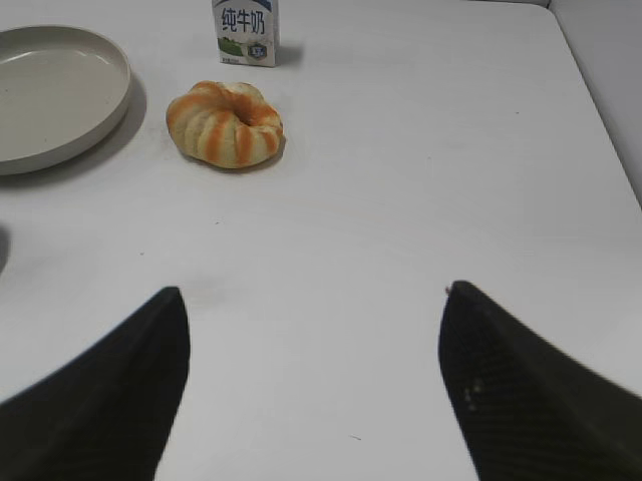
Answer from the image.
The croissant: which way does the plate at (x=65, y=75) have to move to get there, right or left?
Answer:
right
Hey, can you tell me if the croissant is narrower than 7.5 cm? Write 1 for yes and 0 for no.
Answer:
0
